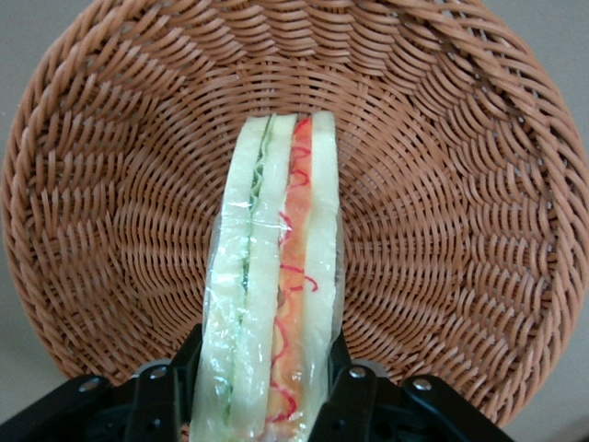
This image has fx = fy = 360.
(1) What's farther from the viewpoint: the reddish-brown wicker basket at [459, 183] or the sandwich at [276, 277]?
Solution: reddish-brown wicker basket
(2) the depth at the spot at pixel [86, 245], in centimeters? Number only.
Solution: 21.5
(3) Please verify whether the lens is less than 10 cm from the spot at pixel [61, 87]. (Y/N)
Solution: N
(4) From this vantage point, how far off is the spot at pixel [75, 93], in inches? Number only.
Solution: 6.6
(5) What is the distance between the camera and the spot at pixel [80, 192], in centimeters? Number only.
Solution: 20.3
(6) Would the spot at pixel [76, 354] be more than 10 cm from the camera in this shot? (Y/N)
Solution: Y
